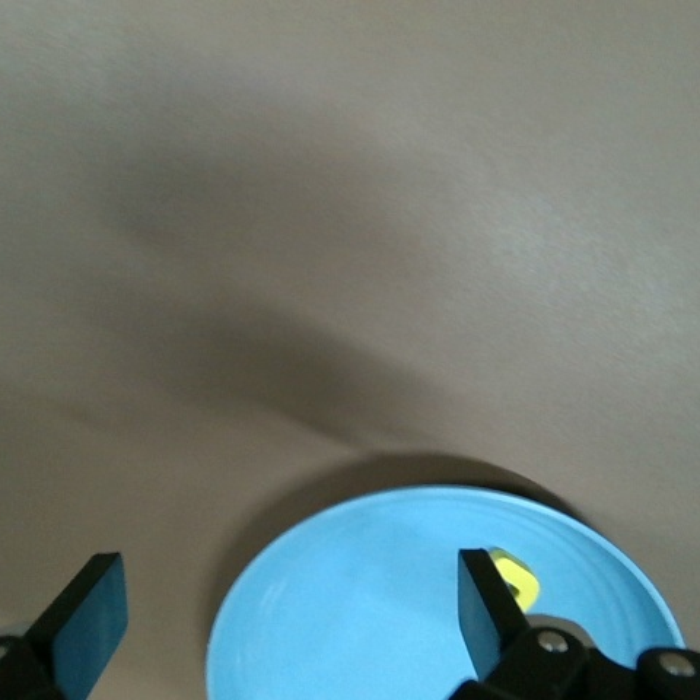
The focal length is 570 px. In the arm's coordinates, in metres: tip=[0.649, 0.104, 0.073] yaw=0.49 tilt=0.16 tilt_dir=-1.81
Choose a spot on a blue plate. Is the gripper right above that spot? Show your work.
Blue plate: pixel (385, 613)
Where the gripper would land: (321, 453)
Error right in the picture: about 0.028 m
Error up in the picture: about -0.073 m
Picture right, in the arm's axes = (cos(yaw), sin(yaw)) = (cos(0.49), sin(0.49)) = (0.882, 0.471)
Picture up, in the arm's axes = (-sin(yaw), cos(yaw)) = (-0.471, 0.882)
Move = error right * picture right + error up * picture up = 0.028 * (0.882, 0.471) + (-0.073) * (-0.471, 0.882) = (0.059, -0.051) m
Goal = tip + move = (0.649, 0.104) + (0.059, -0.051) = (0.708, 0.053) m
Length of the move = sqrt(0.059^2 + (-0.051)^2) = 0.078 m
Lined up (within 0.02 m)? 0.078 >= 0.02, so no
